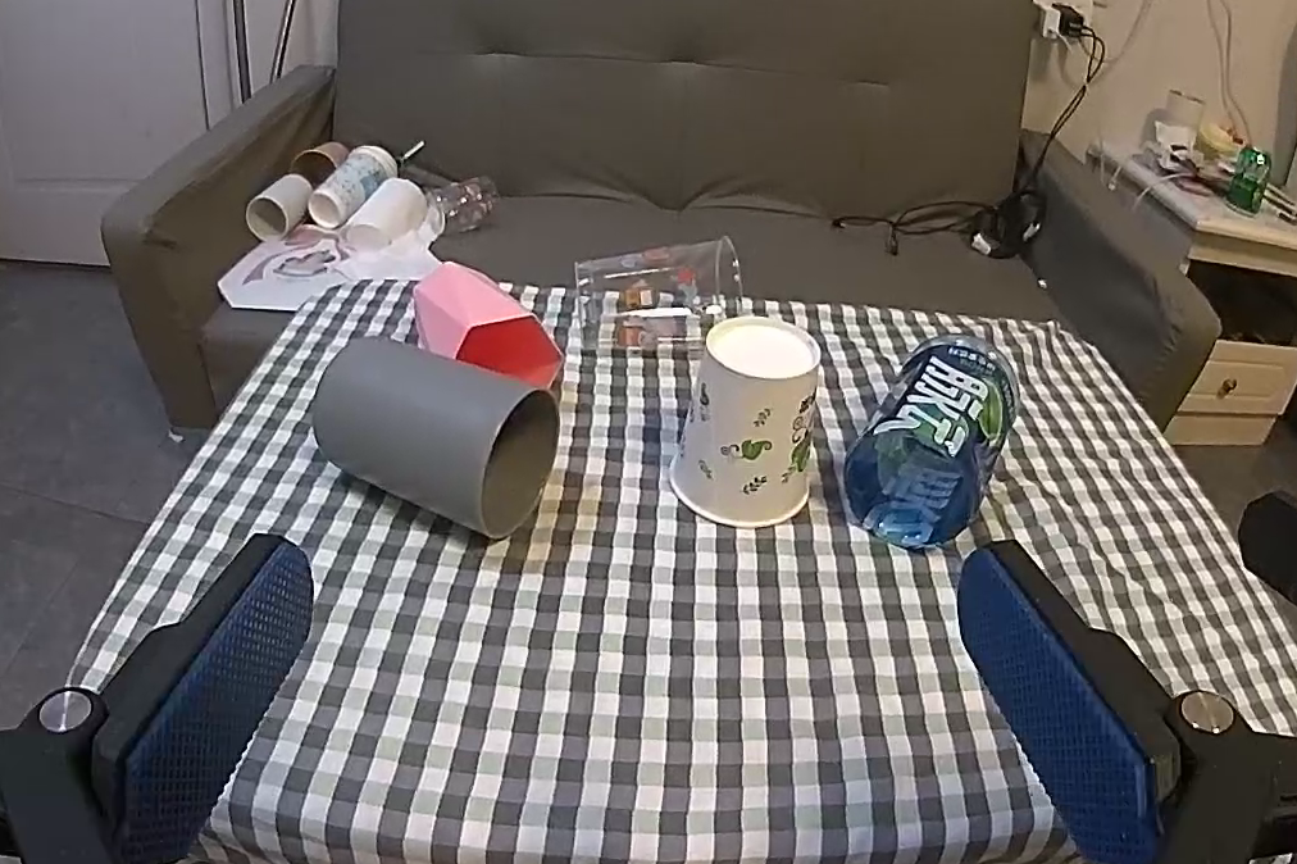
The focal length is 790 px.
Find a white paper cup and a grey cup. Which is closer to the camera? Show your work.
White paper cup: pixel (743, 463), depth ~ 35.5 cm
Grey cup: pixel (459, 440), depth ~ 31.9 cm
Depths: 31.9 < 35.5
Answer: grey cup
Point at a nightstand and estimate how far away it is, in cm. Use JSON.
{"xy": [1264, 336], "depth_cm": 119.9}
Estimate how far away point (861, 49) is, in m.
1.179
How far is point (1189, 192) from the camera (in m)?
1.095
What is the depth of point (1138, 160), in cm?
122.4
